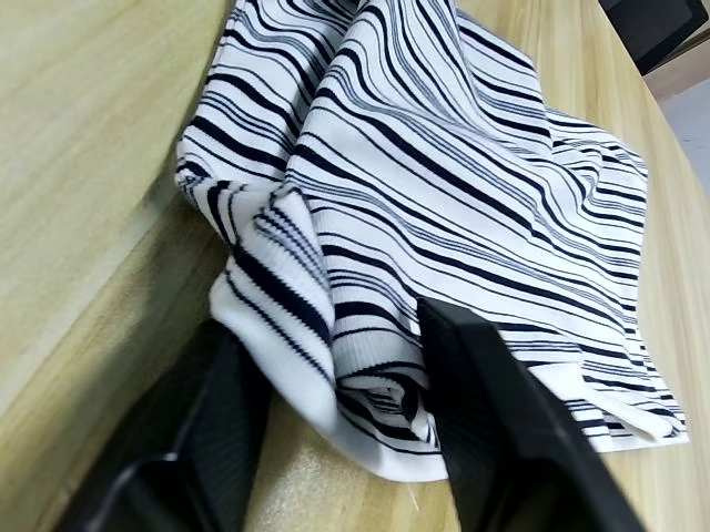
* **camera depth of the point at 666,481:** 0.195m
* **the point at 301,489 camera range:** 0.089m
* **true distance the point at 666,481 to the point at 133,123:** 0.311m
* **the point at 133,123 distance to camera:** 0.094m
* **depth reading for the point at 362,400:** 0.085m
